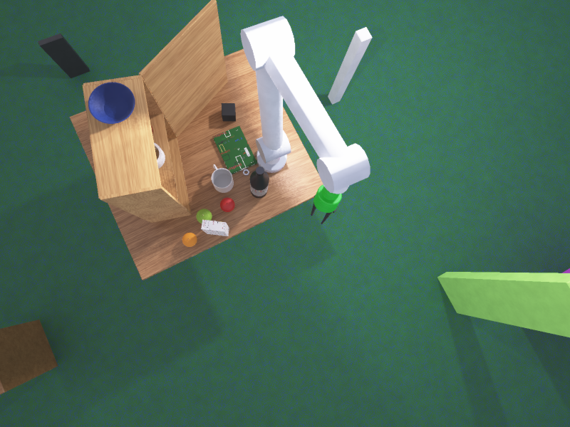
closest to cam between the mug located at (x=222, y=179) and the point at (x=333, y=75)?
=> The mug located at (x=222, y=179).
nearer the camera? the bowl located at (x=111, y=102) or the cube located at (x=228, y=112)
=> The bowl.
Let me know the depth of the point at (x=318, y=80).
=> Around 2.61 m.
